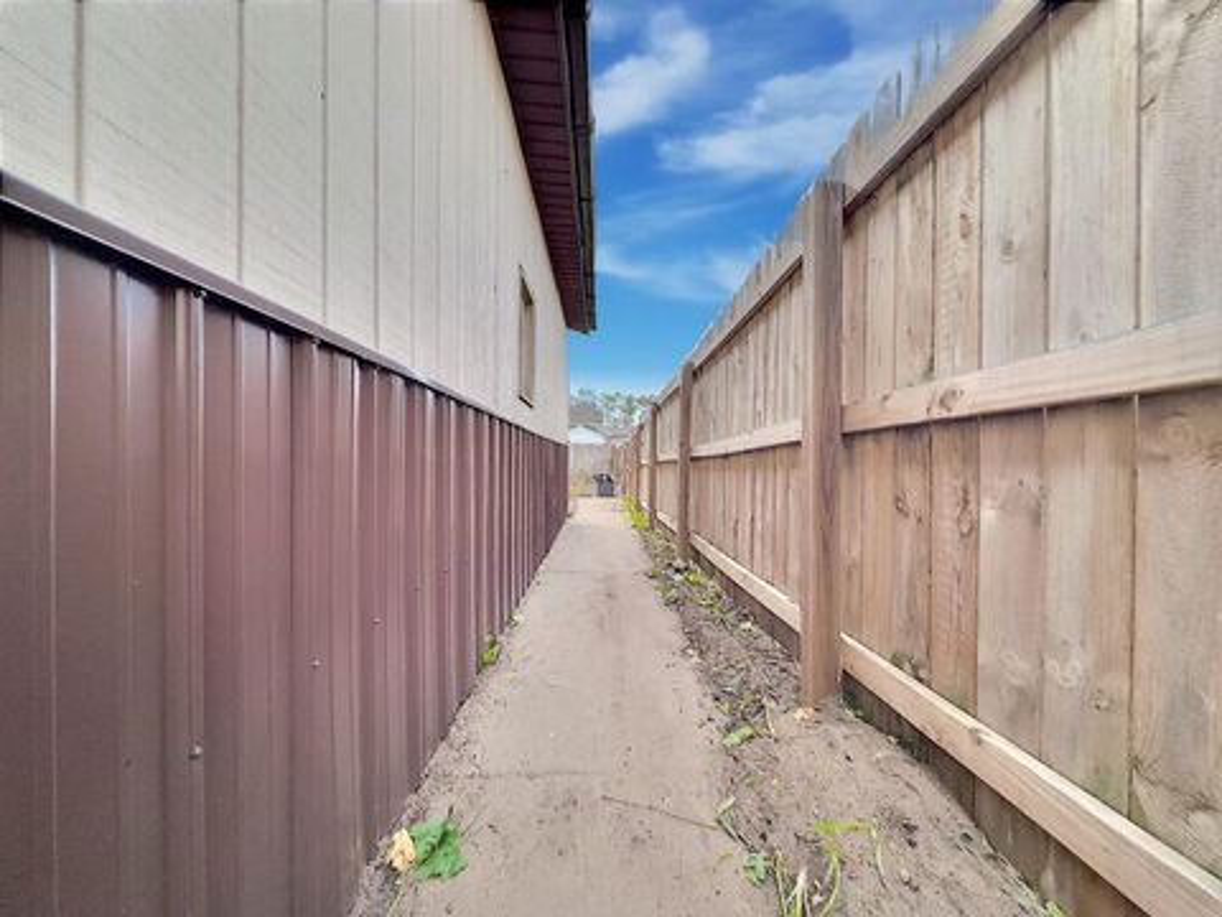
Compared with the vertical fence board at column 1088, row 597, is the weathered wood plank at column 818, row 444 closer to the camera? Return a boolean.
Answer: false
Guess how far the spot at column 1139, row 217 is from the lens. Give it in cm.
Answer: ~128.2 centimetres
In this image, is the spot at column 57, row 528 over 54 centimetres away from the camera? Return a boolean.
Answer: true
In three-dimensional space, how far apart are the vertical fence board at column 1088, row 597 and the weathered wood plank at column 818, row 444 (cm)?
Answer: ~99.1 centimetres
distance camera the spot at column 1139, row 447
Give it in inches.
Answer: ~50.4 inches
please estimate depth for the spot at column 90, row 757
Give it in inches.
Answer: ~40.2 inches
